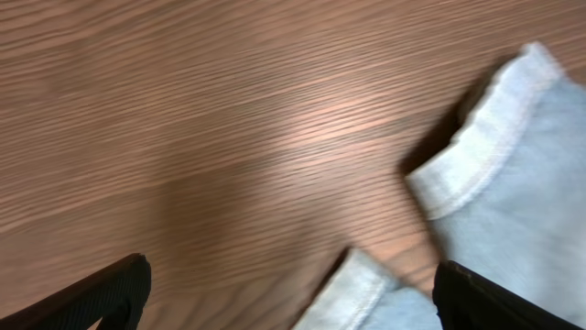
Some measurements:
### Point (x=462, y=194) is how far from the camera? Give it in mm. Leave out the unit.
229

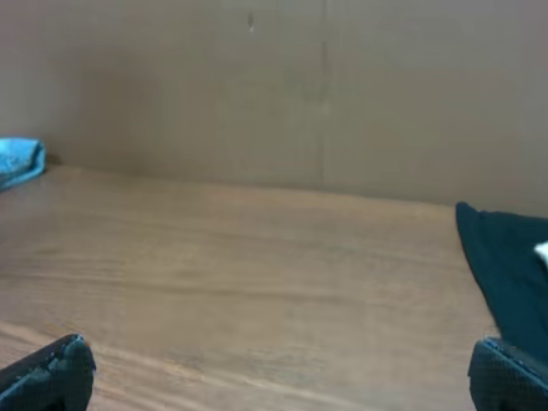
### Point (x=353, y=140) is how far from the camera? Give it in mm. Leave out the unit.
597

